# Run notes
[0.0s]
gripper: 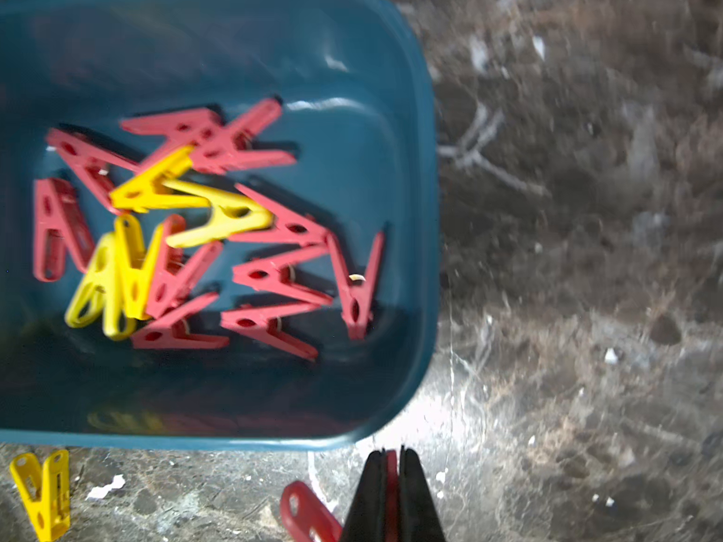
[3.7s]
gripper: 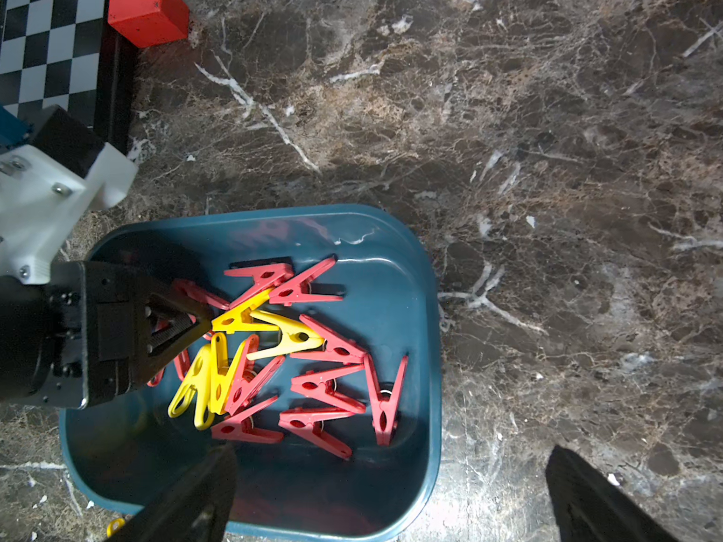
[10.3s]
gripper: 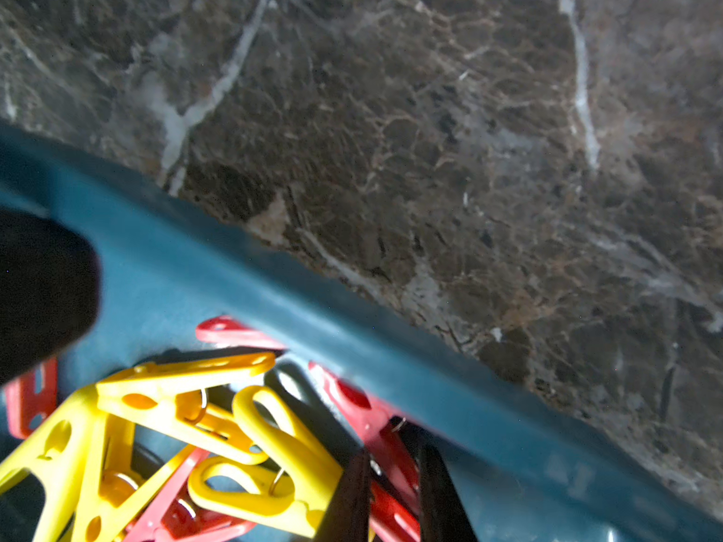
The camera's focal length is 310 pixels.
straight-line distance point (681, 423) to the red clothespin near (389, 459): 9 centimetres
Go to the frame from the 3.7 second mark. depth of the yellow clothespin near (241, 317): 25 centimetres
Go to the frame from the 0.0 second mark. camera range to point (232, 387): 17 centimetres
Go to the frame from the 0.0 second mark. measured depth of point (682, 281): 15 centimetres
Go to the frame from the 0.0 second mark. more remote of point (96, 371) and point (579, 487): point (96, 371)
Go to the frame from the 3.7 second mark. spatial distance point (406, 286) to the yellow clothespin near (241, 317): 13 centimetres
